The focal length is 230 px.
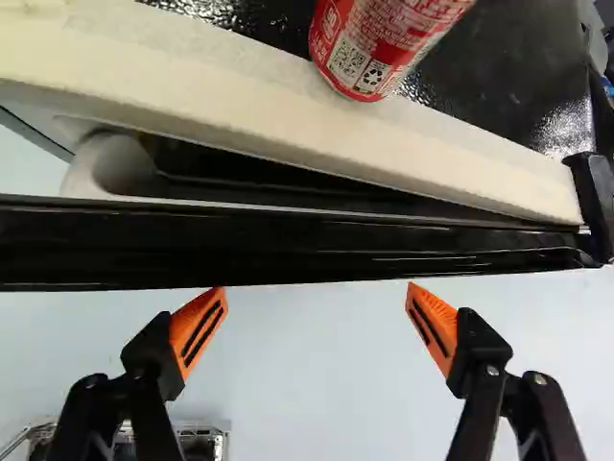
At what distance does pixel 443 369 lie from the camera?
0.421ft

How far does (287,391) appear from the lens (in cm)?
88.3

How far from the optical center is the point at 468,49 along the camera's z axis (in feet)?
0.553

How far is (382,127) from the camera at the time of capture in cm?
13.4

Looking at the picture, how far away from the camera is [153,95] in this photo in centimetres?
9.7

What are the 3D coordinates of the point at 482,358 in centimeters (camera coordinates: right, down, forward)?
(8.2, 5.9, 11.1)

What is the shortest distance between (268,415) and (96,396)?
96.7 cm

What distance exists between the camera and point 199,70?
0.104m

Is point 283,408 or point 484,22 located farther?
point 283,408

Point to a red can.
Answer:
(374, 43)

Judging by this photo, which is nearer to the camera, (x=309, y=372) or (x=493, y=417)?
(x=493, y=417)

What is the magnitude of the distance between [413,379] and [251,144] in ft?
4.269

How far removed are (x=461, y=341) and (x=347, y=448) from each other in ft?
3.852

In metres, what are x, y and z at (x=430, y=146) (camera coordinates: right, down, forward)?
(0.073, -0.059, 0.145)

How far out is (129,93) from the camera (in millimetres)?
95

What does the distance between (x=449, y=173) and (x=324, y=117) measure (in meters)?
0.090

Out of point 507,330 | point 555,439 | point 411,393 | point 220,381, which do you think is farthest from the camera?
point 507,330

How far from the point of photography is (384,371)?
1.033 metres
